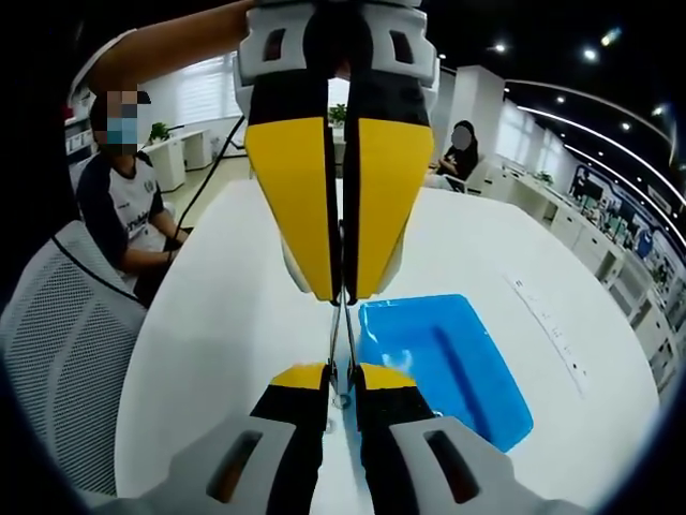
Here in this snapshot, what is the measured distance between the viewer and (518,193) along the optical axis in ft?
7.113

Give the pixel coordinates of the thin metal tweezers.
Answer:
(339, 333)

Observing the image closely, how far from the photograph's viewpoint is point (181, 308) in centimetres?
22.0

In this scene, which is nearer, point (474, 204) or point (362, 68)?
point (362, 68)

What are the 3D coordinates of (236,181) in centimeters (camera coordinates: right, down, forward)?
(-31.2, -23.3, 57.1)

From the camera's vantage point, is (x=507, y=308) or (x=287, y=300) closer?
(x=287, y=300)

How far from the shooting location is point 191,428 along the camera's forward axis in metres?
0.120

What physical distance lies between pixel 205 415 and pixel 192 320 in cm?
11.4

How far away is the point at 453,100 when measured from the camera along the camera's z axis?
9.759ft

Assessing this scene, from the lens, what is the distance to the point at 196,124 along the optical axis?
2978 millimetres

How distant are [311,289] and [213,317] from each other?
0.223 meters

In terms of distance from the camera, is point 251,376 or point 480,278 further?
point 480,278

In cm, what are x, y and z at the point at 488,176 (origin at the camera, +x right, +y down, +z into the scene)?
(255.5, -153.6, 323.7)

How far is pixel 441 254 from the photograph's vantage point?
14.90 inches

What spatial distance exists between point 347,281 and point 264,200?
480 millimetres

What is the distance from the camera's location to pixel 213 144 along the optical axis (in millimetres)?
3319

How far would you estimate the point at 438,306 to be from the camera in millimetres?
221

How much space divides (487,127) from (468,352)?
4.648m
